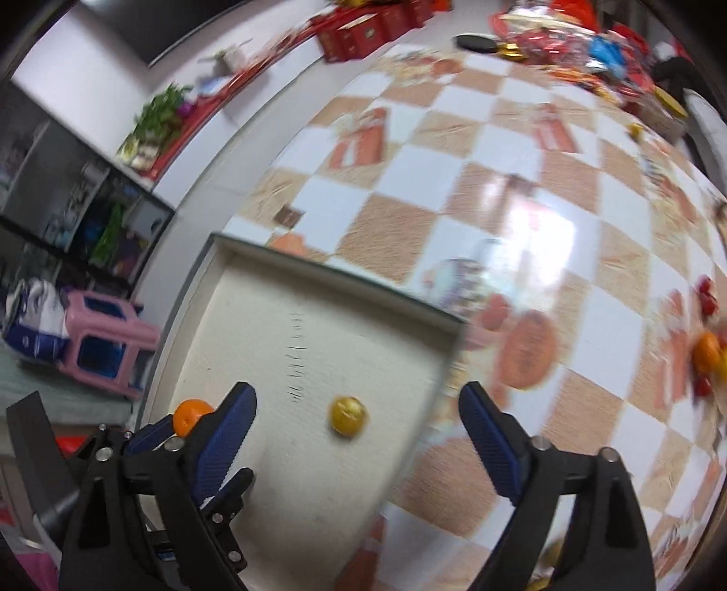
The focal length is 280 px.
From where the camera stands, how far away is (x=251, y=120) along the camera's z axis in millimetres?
1226

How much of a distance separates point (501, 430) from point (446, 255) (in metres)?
0.138

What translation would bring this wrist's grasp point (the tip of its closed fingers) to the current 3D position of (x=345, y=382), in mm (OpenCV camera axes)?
(-8, 10, 48)

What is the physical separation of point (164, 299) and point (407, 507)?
1.311m

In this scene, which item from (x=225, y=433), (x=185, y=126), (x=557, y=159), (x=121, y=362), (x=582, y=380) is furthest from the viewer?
(x=185, y=126)

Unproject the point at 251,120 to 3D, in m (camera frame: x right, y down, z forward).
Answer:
(-0.591, -1.062, 1.222)

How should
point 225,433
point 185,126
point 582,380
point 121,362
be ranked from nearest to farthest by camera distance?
point 225,433 → point 582,380 → point 121,362 → point 185,126

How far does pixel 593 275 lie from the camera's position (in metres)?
0.150

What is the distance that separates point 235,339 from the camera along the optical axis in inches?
8.20

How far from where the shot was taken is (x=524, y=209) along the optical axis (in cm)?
17.9

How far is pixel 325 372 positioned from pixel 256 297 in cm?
8.5

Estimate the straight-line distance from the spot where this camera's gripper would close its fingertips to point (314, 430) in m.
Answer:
0.068

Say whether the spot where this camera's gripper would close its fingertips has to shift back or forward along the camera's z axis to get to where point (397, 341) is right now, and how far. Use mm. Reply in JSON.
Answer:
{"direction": "forward", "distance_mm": 47}

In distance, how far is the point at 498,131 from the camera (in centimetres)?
20.5

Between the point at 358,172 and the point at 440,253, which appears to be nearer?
the point at 440,253

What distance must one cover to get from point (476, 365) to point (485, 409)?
0.080m

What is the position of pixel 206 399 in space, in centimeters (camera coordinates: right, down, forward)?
(-12.6, 7.4, 20.2)

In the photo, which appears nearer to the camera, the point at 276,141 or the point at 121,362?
the point at 121,362

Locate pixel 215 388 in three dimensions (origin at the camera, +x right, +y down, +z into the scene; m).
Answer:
(-0.115, 0.064, 0.202)

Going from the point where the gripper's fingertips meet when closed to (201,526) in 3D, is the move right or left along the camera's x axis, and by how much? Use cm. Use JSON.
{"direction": "left", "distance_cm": 3.6}

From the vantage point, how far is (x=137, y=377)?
0.962 meters

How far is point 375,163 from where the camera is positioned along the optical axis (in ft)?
0.747

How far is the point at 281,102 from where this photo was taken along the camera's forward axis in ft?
4.202

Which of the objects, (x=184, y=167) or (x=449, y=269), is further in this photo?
(x=184, y=167)

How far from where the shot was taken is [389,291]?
0.155 meters

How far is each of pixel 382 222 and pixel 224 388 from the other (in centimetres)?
18.0

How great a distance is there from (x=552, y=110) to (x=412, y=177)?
209 mm
